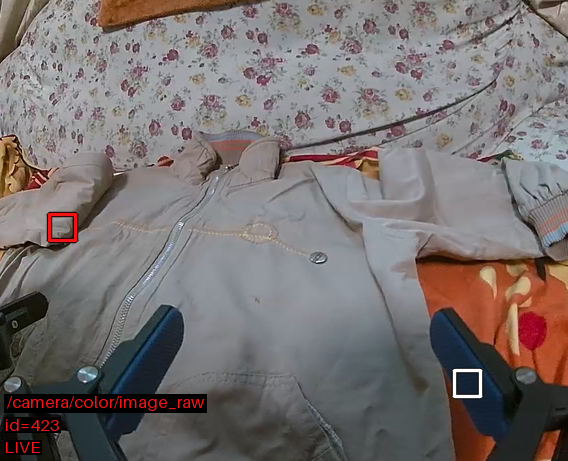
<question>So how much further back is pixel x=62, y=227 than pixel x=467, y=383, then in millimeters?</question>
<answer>219 millimetres farther.</answer>
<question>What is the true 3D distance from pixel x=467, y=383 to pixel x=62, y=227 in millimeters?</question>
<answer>Somewhere around 382 millimetres.</answer>
